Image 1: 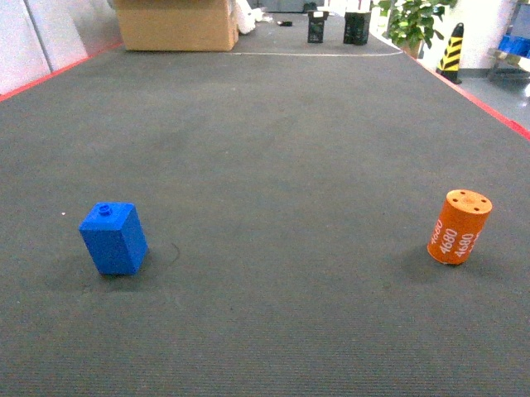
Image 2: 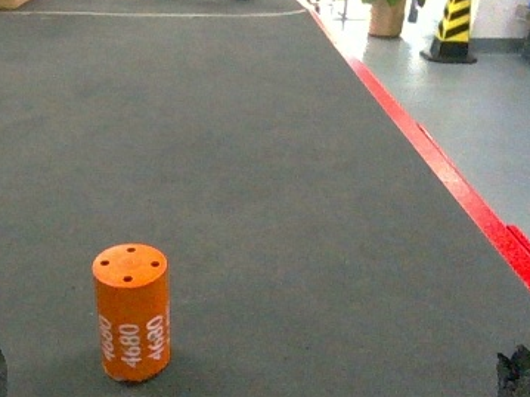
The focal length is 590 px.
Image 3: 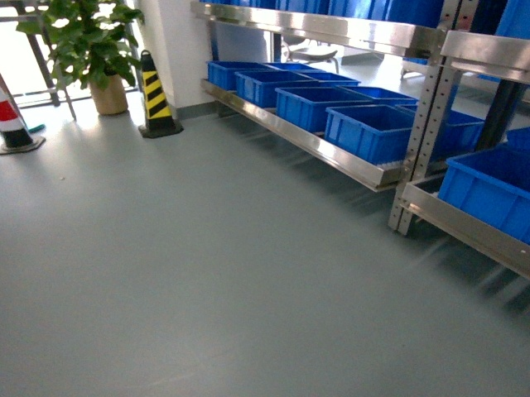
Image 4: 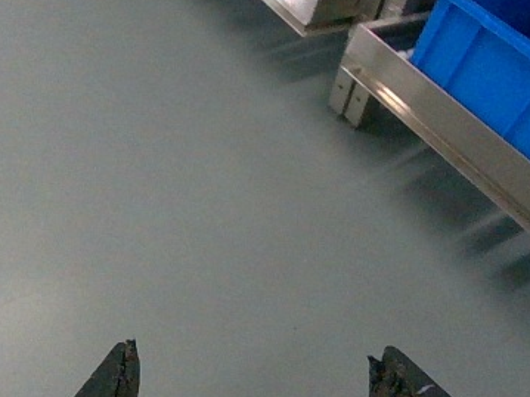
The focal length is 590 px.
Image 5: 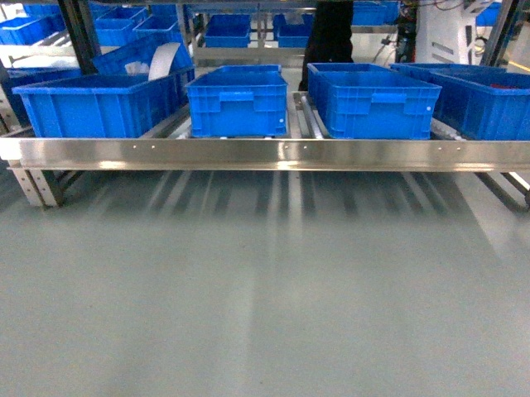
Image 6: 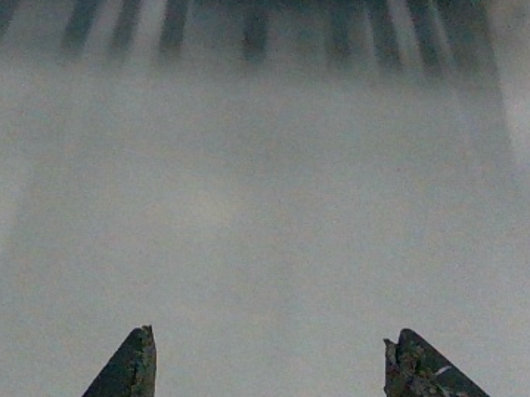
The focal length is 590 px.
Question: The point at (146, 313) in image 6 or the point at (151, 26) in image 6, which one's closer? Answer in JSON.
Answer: {"value": "point at (146, 313) in image 6"}

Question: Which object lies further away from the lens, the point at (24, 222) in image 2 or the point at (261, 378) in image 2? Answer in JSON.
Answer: {"value": "point at (24, 222) in image 2"}

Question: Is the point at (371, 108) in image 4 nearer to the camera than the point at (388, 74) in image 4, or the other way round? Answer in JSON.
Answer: {"value": "point at (388, 74) in image 4"}

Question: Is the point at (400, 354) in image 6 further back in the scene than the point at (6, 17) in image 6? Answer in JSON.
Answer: {"value": false}

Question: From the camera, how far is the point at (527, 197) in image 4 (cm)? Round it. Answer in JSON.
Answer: {"value_cm": 104}

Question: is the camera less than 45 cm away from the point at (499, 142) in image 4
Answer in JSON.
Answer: {"value": false}

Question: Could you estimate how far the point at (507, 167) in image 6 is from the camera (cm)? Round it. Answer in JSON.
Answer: {"value_cm": 107}

